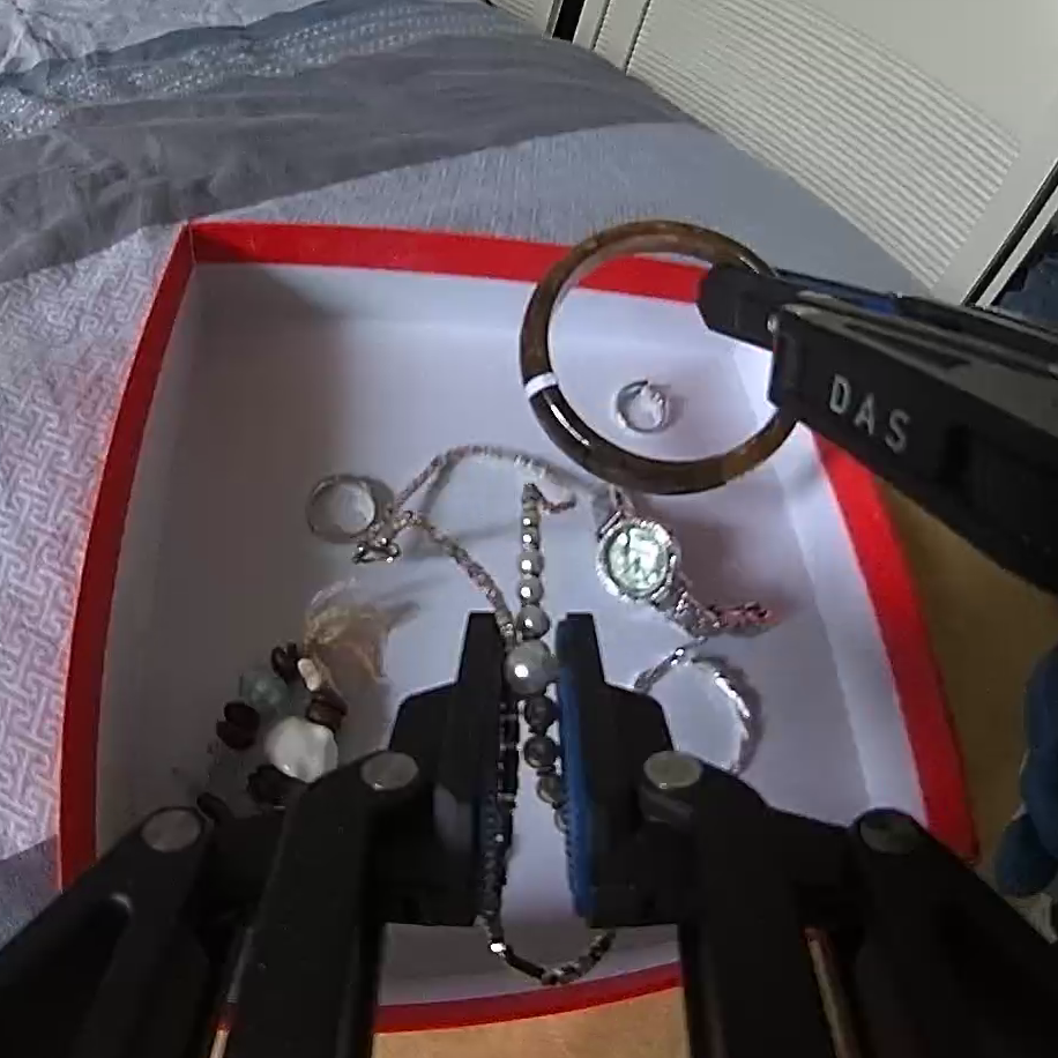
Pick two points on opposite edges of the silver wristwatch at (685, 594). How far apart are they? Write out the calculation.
Real size: about 5.0 cm
Edges: (598, 528), (734, 632)
Size in pixels = sqrt((734 - 598)^2 + (632 - 528)^2) = 171 px
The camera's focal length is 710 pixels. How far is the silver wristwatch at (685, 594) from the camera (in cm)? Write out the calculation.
Depth = focal length * real size / size in pixels = 710 * 5.0 / 171 = 20.8 cm
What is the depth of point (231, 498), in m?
0.182
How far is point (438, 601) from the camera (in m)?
0.183
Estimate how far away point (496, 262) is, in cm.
22.1
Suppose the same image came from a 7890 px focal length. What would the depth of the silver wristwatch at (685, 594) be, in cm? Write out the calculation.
Depth = focal length * real size / size in pixels = 7890 * 5.0 / 171 = 230.7 cm
